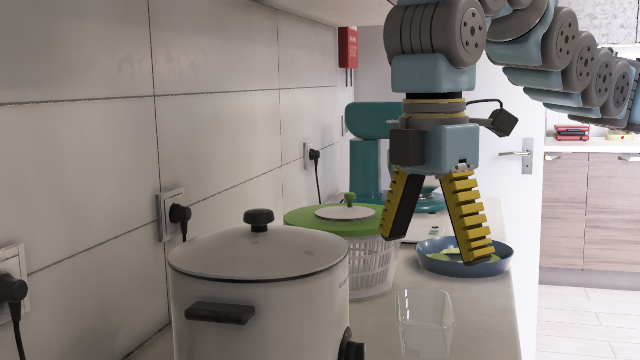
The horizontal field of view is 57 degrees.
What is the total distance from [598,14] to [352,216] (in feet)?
10.516

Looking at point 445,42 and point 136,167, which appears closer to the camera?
point 445,42

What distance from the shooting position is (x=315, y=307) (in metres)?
0.726

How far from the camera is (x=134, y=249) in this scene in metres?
0.941

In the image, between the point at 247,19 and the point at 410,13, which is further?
the point at 247,19

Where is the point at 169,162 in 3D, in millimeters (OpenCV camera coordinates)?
(-265, -31, 1039)

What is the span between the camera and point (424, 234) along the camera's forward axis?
5.056ft

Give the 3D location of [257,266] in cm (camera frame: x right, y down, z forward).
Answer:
(-7.5, 10.4, 71.3)

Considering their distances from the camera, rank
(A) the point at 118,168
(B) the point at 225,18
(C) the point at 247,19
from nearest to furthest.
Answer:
1. (A) the point at 118,168
2. (B) the point at 225,18
3. (C) the point at 247,19

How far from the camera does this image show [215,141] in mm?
1214

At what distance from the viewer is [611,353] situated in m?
2.844

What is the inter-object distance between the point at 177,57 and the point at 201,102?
118mm

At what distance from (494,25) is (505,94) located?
71.35 inches

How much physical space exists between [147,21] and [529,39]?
0.601 meters

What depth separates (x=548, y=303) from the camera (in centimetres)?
348.6

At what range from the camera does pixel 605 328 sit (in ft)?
10.255

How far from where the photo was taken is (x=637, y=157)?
11.400 feet

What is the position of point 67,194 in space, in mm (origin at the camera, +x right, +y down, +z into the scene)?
(-336, 19, 787)

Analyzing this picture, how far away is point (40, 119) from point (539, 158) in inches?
81.39

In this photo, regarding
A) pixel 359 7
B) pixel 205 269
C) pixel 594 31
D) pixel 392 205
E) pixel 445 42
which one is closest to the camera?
pixel 445 42

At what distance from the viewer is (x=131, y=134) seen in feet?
3.036

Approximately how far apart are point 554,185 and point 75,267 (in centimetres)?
336.1

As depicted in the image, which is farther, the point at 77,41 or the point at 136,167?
the point at 136,167
